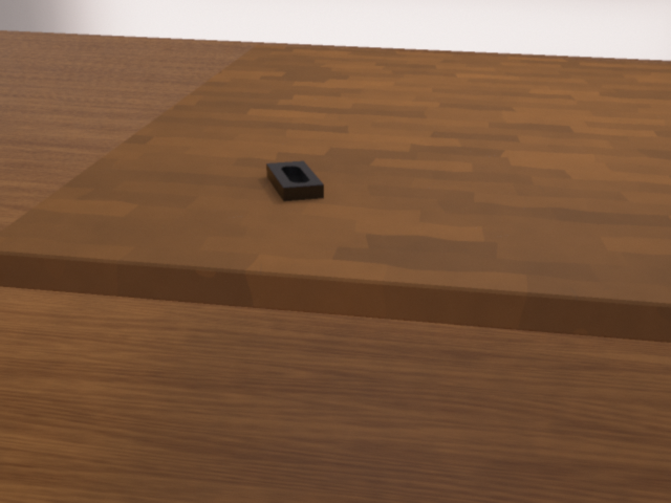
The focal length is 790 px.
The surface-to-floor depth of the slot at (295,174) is 9 millimetres.
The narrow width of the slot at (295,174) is 18 millimetres.
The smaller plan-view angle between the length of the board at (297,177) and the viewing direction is 17 deg.
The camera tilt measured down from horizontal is 24 deg.
